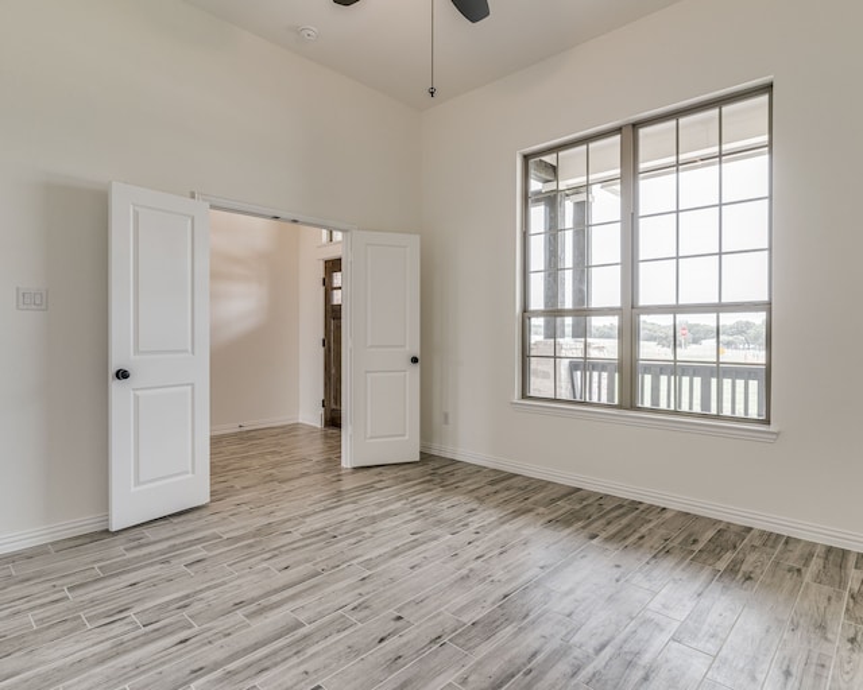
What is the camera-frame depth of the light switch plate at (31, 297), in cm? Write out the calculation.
Opposite edges: (15, 299), (47, 299)
Actual span parallel to the image plane ≈ 18.5 cm
Span in the image = 47 - 15 = 32 px
Focal length ≈ 480 px
Distance from the camera = focal length * actual span / span in the image = 480 * 18.5 / 32 = 277.5 cm
